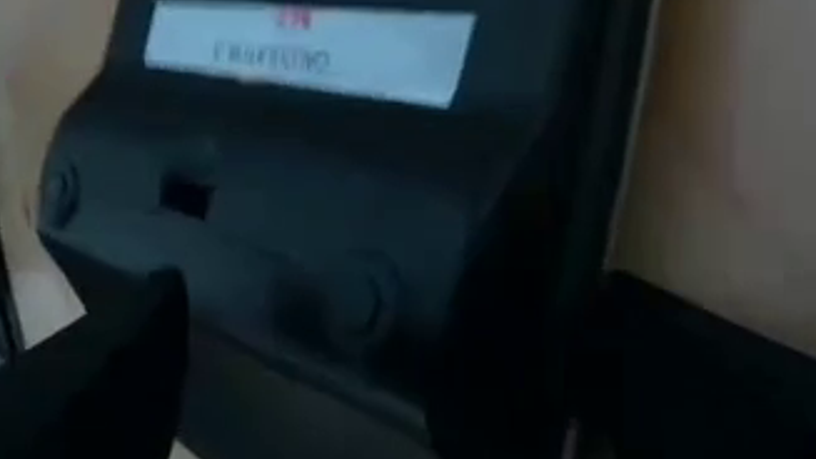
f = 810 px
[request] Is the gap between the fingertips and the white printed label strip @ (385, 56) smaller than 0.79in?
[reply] Nope.
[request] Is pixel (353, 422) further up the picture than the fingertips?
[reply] Nope.
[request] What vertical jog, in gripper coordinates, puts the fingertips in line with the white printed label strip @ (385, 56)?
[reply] 1.2in up.
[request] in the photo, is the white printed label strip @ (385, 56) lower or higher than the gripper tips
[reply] Higher.
